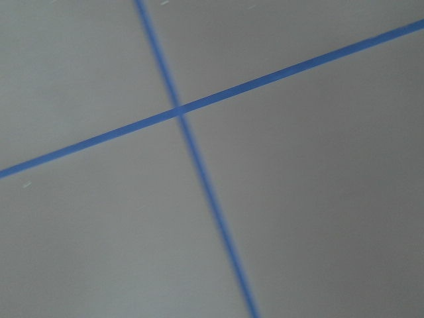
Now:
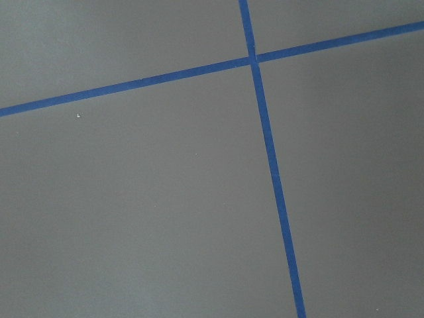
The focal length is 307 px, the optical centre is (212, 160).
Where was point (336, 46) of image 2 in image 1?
[259, 85]
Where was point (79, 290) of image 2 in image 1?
out of view
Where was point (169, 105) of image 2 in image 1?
[108, 164]
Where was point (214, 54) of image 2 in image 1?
[142, 110]
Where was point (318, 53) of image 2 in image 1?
[241, 96]
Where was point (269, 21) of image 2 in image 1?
[190, 70]
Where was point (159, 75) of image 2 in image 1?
[96, 137]
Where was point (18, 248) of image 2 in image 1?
out of view
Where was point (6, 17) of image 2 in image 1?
out of view
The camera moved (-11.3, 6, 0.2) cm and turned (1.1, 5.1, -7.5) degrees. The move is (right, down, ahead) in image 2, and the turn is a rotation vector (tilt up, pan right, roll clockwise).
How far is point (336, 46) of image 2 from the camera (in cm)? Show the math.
In image 1: (259, 85)
Lens distortion: small
Without the rotation = (259, 85) rotated by (-1.1, -5.1, 7.5) degrees = (240, 97)
Shift in x = 240 − 336 = -96 px
Pixels from centre = 240 − 212 = 28 px
Depth = (focal length × move right − pixels from centre × move ahead) ÷ shift = (307 × (-11.3) − 28 × 0.2) ÷ (-96) = (-3469.1 − 5.6) ÷ (-96) = -3474.7 ÷ (-96) = 36.2 cm
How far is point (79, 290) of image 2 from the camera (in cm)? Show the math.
In image 1: out of view, so can't triangulate
Estimated depth ≈ 38.7 cm
